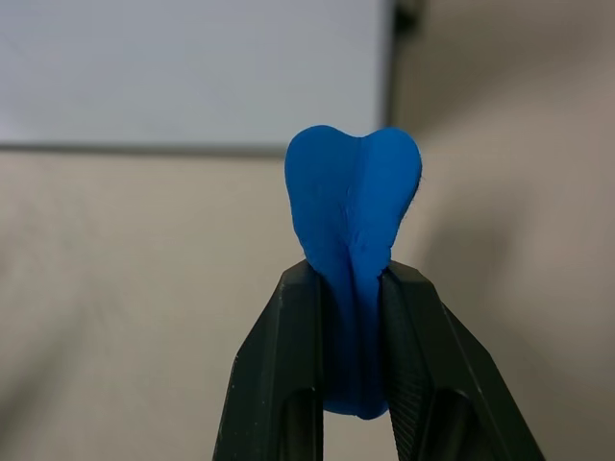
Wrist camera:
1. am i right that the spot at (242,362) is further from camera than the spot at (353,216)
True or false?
false
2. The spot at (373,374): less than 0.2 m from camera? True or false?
true
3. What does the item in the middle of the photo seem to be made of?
It seems to be made of a soft, squashable material, perhaps foam or modelling clay.
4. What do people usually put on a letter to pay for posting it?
A postage stamp
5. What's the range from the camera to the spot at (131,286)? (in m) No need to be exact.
0.17
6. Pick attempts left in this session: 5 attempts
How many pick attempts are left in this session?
5 attempts
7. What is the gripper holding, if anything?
It is pinching a smooth blue piece with a rounded, two-lobed top.
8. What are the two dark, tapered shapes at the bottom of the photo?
They are the two fingers of the gripper.
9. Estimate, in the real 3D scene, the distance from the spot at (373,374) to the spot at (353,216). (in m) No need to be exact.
0.04
